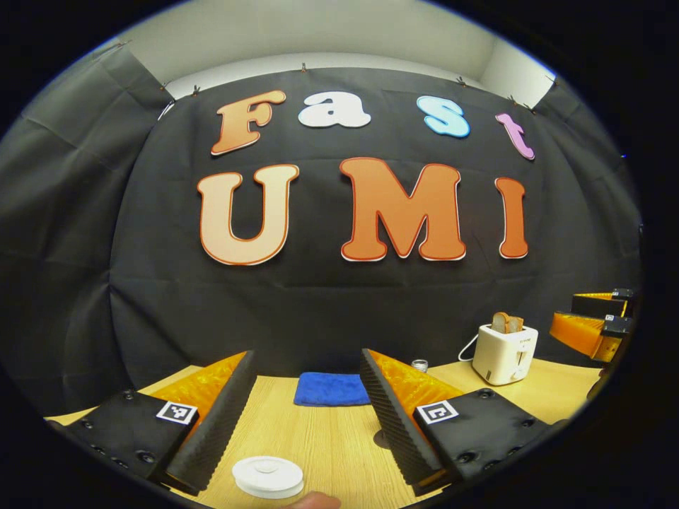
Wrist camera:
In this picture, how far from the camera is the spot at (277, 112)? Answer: 24.1 inches.
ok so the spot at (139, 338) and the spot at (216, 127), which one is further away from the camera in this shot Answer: The spot at (216, 127).
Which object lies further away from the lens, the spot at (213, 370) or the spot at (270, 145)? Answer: The spot at (270, 145).
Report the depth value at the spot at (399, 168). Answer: 23.6 inches.
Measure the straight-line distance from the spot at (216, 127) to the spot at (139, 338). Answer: 34.7 inches.
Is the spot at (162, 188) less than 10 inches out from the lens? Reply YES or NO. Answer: NO.
